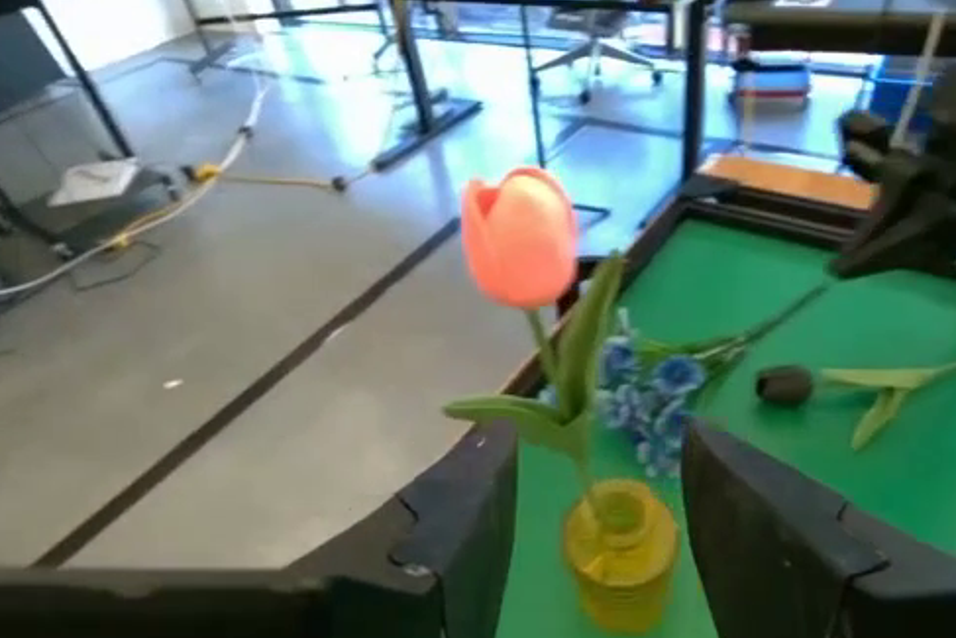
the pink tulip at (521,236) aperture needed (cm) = 3.7
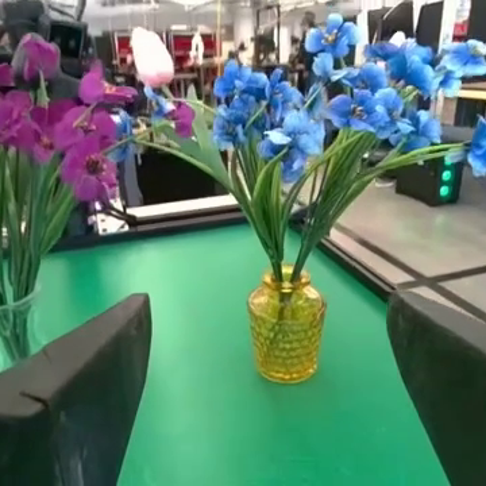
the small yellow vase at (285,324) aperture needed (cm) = 6.6
